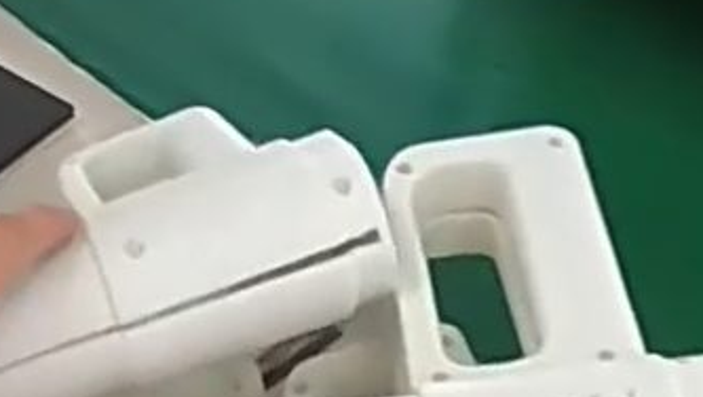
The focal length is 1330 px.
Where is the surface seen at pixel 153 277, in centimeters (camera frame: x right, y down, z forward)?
(-6.8, 2.7, 45.3)

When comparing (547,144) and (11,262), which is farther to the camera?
(547,144)

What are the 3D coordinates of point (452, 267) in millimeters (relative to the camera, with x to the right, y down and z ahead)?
(42, 29, 561)

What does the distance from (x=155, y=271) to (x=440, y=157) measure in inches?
5.42

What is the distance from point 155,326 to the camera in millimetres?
451

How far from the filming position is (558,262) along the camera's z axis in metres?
0.510

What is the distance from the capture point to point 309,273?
475mm

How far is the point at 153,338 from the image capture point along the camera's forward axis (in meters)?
0.454

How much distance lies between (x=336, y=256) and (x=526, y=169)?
9.8 cm

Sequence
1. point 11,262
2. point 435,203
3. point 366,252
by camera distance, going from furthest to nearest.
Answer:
point 435,203
point 366,252
point 11,262

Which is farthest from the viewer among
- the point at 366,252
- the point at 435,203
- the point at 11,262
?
the point at 435,203

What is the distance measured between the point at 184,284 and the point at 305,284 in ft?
0.150

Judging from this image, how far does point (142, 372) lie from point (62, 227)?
0.058 meters

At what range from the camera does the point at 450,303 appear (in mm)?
552

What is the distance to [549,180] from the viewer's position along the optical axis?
0.531m

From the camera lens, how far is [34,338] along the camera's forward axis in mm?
443

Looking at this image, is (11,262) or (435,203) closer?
(11,262)

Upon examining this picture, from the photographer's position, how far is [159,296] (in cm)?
45.2

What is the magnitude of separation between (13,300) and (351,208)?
0.122 metres

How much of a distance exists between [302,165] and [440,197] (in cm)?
7.8

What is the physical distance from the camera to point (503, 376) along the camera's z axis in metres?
0.458

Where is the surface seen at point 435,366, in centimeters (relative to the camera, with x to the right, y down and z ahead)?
(2.9, 5.9, 47.2)
